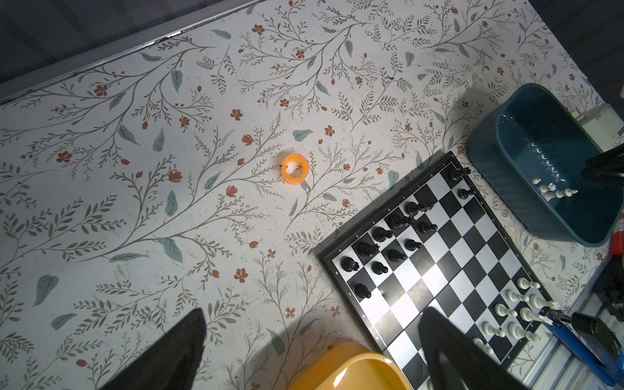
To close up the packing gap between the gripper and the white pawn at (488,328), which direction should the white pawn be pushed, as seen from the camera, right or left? left
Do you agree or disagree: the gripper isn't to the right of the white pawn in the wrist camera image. agree
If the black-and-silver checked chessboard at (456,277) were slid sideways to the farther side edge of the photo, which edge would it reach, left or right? left
